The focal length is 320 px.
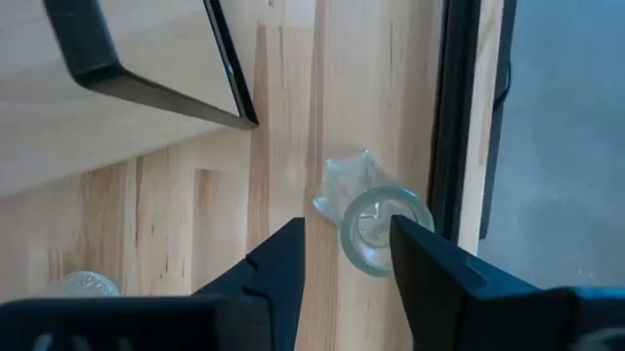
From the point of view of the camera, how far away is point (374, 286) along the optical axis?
258 millimetres

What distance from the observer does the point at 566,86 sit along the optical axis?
90.2 centimetres

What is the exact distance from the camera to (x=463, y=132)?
0.234 m

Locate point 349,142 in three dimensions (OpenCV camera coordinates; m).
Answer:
(0.023, -0.025, 0.248)

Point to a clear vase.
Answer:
[369, 222]

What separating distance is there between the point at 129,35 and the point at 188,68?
43 mm

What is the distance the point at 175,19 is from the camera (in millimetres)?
196

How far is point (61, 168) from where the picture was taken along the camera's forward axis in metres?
0.203

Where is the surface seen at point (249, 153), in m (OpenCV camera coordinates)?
(-0.055, -0.017, 0.249)

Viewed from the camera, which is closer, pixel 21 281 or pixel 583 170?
pixel 21 281

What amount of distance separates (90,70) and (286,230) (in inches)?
2.39

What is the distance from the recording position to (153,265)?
0.258m

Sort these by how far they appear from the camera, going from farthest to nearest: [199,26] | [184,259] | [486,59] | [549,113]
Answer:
[549,113] → [184,259] → [486,59] → [199,26]

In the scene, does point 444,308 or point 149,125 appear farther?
point 149,125

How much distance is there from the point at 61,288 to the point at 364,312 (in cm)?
24.6

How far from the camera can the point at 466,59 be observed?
231mm

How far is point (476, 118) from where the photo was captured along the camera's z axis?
23.3 cm

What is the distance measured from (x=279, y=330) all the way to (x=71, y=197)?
0.268 meters
